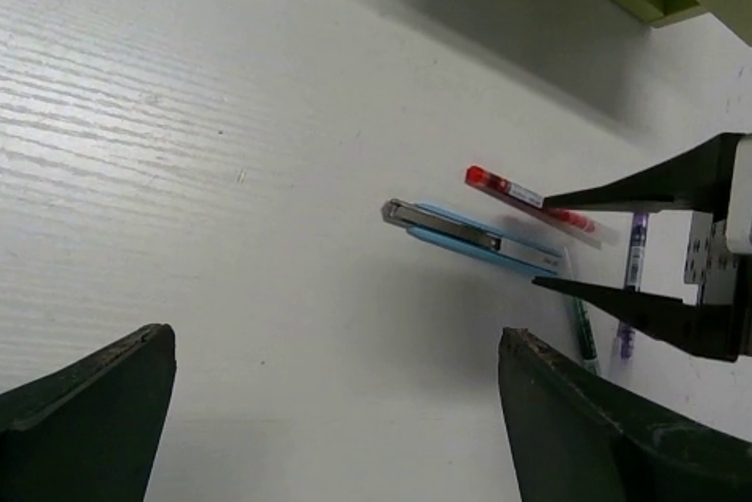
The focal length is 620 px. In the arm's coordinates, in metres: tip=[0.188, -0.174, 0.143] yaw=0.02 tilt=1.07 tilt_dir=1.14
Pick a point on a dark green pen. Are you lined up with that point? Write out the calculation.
Dark green pen: pixel (584, 333)
Spot straight below the gripper: (145, 318)
Gap right in the picture ~ 0.293 m
Gap up in the picture ~ -0.019 m
Picture right, in the arm's axes = (cos(yaw), sin(yaw)) = (cos(0.02), sin(0.02)) = (1.000, 0.020)
Picture up, in the arm's axes = (-sin(yaw), cos(yaw)) = (-0.020, 1.000)
Move = gap right * picture right + gap up * picture up = 0.293 * (1.000, 0.020) + (-0.019) * (-0.020, 1.000) = (0.293, -0.013) m
Goal = tip + move = (0.188, -0.174) + (0.293, -0.013) = (0.481, -0.187) m
Length of the move = sqrt(0.293**2 + (-0.013)**2) = 0.293 m
Lined up (within 0.02 m)? 0.293 >= 0.02, so no
